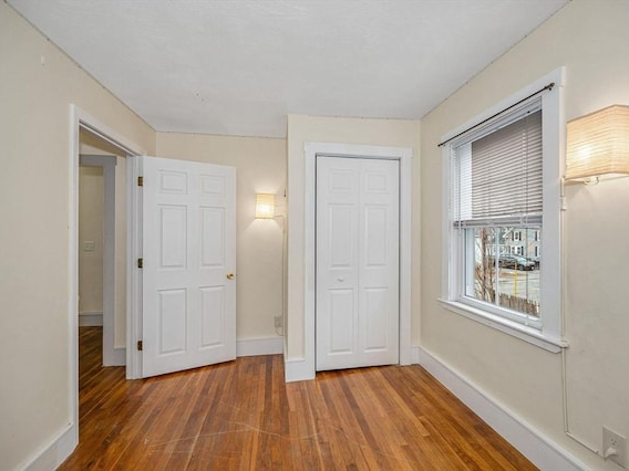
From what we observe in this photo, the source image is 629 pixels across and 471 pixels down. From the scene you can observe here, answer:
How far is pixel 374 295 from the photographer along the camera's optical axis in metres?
2.93

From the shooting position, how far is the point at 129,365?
2.81 m

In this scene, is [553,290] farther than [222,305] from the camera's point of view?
No

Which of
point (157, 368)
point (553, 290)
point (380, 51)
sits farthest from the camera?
point (157, 368)

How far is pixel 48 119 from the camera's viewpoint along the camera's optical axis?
1756mm

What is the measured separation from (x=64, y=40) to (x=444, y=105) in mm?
2692

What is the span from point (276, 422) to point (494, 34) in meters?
2.81

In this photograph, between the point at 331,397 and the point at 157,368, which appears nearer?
the point at 331,397

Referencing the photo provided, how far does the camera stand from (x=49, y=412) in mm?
1752

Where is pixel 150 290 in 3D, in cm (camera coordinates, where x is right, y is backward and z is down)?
(-153, -284, 51)

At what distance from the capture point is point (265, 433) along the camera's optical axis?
1.96 meters

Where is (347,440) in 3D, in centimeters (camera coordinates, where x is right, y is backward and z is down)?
(21, -188, 131)

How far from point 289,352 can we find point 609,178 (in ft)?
8.19

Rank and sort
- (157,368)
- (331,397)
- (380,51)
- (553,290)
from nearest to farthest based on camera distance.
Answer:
(553,290) → (380,51) → (331,397) → (157,368)

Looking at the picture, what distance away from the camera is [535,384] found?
1.65 meters

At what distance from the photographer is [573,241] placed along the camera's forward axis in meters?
1.45

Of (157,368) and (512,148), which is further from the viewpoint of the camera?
(157,368)

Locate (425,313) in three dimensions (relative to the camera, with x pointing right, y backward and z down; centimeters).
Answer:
(109, -287, 77)

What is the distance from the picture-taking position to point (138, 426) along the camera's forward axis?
209 centimetres

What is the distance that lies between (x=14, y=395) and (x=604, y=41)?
328cm

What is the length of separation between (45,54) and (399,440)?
3119mm

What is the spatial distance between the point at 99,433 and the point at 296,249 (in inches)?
74.3

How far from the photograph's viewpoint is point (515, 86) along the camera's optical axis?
5.88 feet
